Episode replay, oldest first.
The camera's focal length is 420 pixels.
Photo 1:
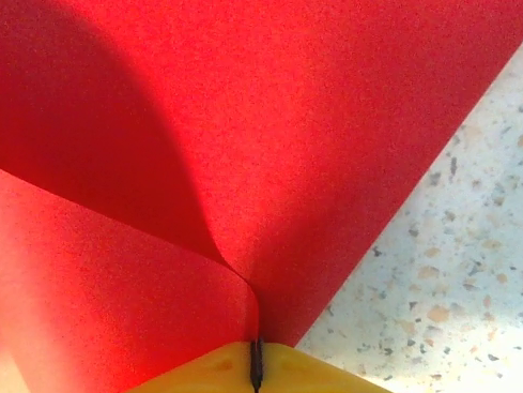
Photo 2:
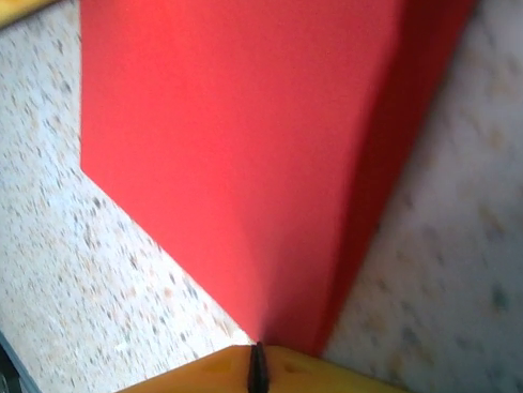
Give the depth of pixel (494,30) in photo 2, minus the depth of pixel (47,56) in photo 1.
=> -3.0 cm.
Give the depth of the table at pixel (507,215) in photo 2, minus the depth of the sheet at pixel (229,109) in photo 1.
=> -2.6 cm.
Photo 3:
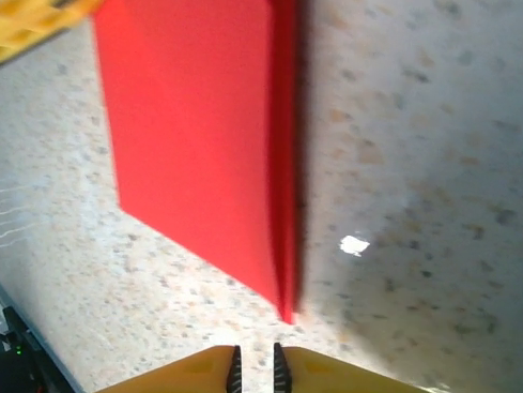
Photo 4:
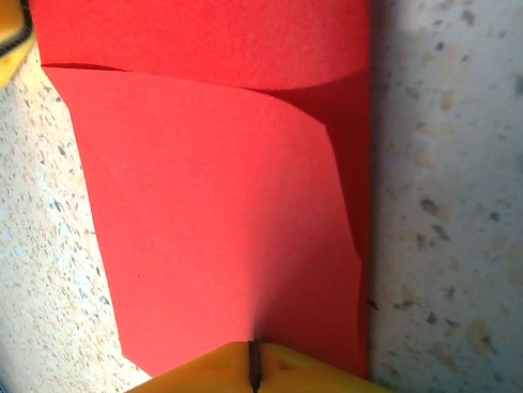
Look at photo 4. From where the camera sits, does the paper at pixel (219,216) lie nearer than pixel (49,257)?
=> Yes.
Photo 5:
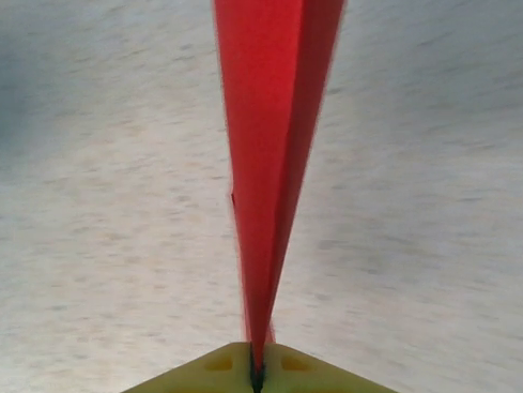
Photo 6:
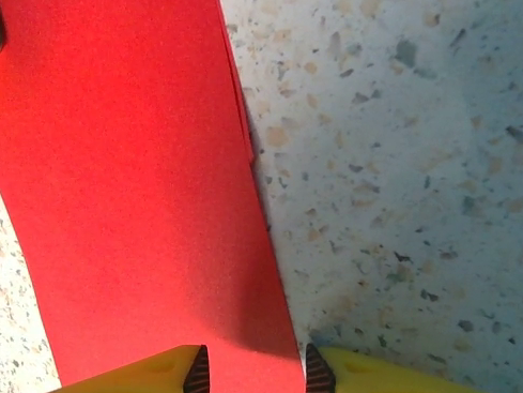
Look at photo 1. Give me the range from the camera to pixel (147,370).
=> 9.4 cm.
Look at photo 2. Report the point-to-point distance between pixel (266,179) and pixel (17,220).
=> 18.9 cm.
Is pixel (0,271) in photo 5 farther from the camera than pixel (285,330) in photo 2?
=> Yes.
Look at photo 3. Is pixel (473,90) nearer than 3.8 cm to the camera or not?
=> No.
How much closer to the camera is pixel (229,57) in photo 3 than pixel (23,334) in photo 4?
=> 16.3 cm.
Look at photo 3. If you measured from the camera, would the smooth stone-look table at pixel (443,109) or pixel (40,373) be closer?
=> The smooth stone-look table at pixel (443,109).
